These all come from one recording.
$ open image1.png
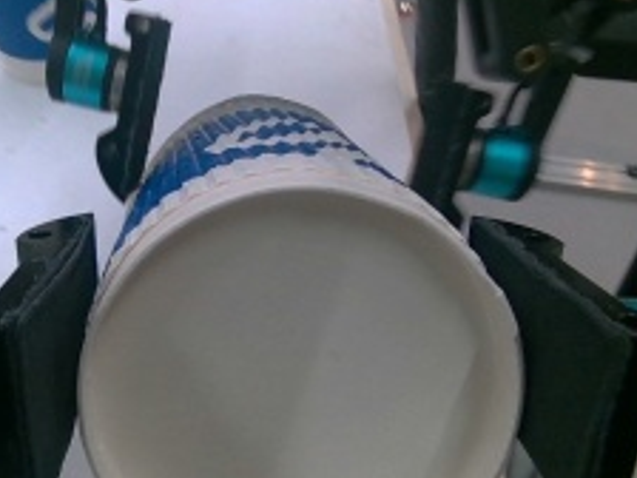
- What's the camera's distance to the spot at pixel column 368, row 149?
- approximately 32.8cm
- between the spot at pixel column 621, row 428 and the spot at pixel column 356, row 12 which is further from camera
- the spot at pixel column 356, row 12
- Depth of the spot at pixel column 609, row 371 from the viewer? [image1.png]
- approximately 7.5cm
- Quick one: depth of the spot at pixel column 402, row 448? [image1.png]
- approximately 8.4cm
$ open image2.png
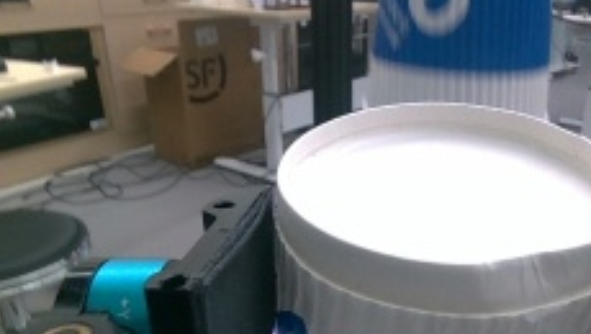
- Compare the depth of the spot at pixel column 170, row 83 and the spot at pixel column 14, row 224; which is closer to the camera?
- the spot at pixel column 14, row 224
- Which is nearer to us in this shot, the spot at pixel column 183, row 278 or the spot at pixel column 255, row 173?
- the spot at pixel column 183, row 278
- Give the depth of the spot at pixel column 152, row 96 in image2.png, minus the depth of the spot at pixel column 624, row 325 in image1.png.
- 265.6cm
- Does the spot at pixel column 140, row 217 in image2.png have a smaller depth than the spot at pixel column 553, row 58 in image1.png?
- no
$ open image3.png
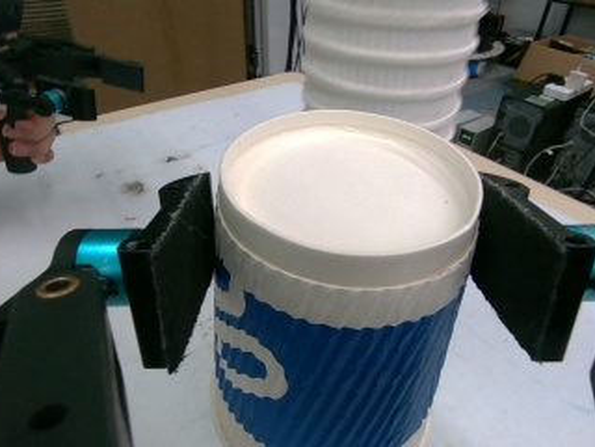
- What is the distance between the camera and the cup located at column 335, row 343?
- approximately 8.1cm
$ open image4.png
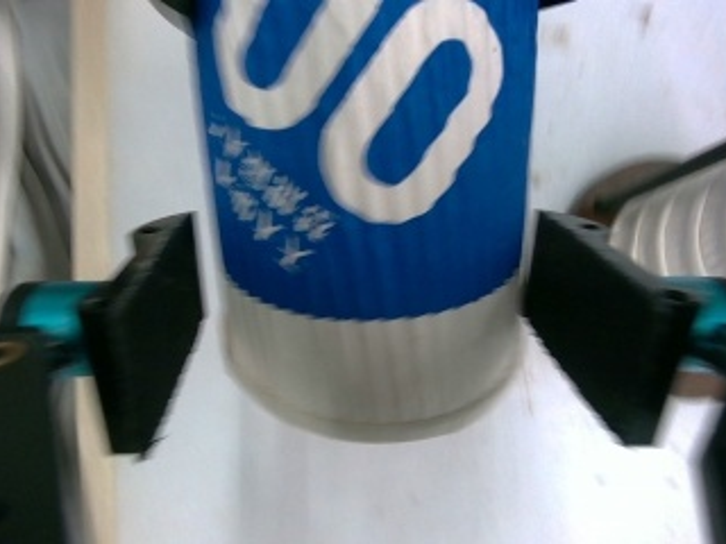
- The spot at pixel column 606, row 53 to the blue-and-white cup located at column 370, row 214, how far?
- approximately 21.7cm
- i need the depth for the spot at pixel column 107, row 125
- approximately 19.1cm
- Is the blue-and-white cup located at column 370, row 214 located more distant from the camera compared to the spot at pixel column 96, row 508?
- no
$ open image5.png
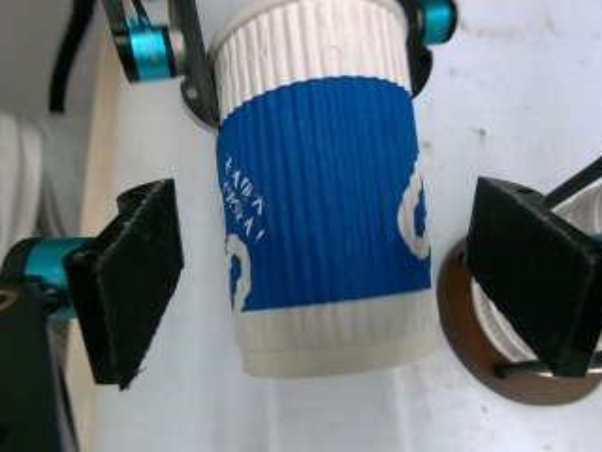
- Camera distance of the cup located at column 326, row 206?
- approximately 10.1cm
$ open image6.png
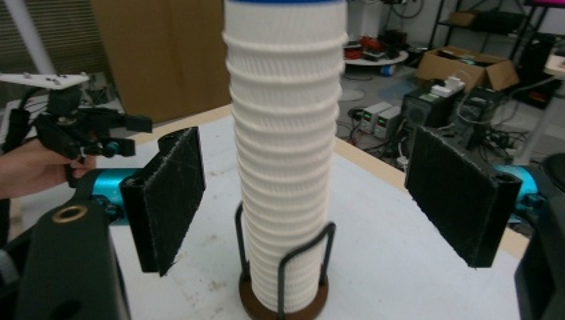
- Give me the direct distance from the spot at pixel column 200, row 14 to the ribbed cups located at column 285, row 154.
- approximately 192.6cm
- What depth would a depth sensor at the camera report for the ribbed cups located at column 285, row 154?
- approximately 19.1cm
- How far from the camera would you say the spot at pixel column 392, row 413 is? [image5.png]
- approximately 20.9cm
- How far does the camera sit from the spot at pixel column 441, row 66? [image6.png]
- approximately 235.4cm
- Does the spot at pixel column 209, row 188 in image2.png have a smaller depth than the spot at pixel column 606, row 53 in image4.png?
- no
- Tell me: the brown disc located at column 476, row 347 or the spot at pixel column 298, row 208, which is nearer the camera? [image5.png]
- the spot at pixel column 298, row 208
